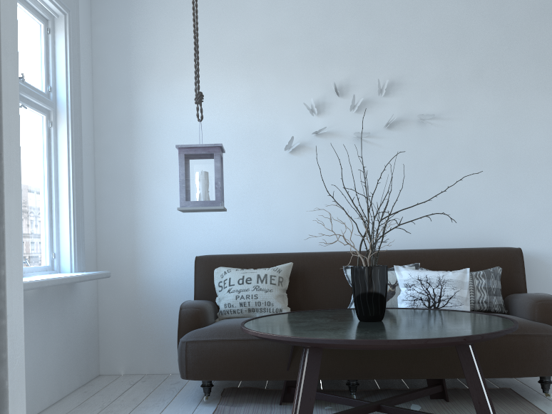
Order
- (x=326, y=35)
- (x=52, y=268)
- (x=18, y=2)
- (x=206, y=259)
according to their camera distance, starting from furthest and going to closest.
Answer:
(x=326, y=35)
(x=206, y=259)
(x=52, y=268)
(x=18, y=2)

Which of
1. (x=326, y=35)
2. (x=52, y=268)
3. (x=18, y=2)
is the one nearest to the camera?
(x=18, y=2)

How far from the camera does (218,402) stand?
3538mm

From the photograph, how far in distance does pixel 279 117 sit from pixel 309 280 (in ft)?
3.86

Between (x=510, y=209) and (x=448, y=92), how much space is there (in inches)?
35.5

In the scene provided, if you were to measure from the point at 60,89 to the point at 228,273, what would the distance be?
1.55m

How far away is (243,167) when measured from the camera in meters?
4.46

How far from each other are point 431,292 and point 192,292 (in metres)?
1.64

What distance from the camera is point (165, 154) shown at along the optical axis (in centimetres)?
449

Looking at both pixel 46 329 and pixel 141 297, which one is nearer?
pixel 46 329

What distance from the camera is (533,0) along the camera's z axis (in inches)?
175

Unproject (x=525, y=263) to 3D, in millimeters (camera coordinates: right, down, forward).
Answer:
(1688, 384, 4331)

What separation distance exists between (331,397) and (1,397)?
2.72 meters

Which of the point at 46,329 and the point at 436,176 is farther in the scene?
the point at 436,176

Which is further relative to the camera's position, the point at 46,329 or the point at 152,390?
the point at 152,390

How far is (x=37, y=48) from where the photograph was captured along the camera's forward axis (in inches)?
150

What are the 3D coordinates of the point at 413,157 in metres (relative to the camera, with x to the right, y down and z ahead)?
(0.94, -0.34, 4.41)

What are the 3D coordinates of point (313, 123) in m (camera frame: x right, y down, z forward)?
(0.26, -0.58, 4.46)

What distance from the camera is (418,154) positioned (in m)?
4.41

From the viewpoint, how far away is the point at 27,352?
3275 mm

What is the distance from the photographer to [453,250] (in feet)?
13.6

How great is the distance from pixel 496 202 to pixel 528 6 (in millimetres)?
1352

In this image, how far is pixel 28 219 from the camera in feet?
11.6
